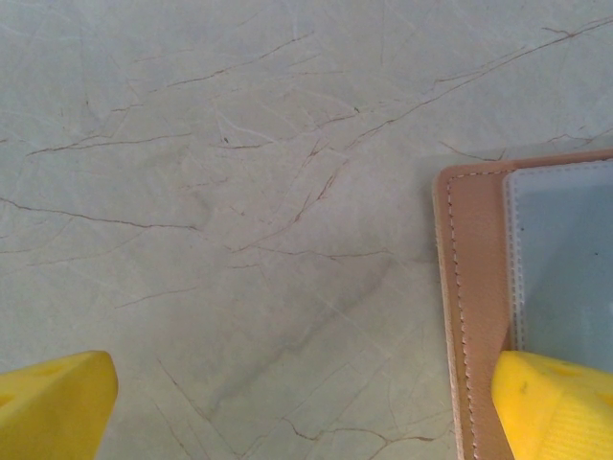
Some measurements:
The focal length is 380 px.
required lateral move for the card holder near (474, 316): right
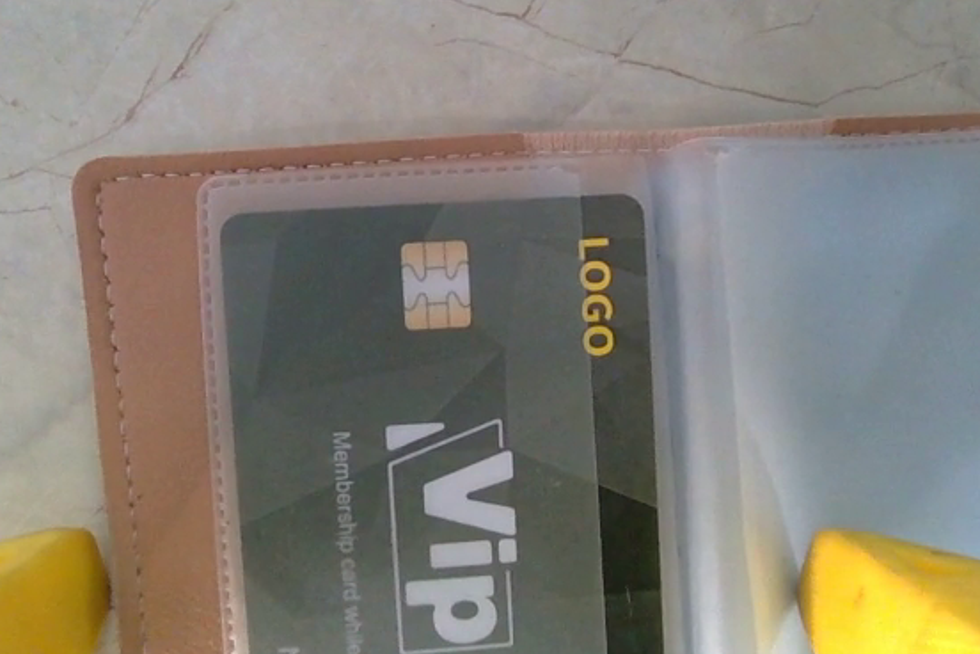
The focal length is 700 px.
required lateral move for the flat reddish-brown leather card holder near (155, 411): left
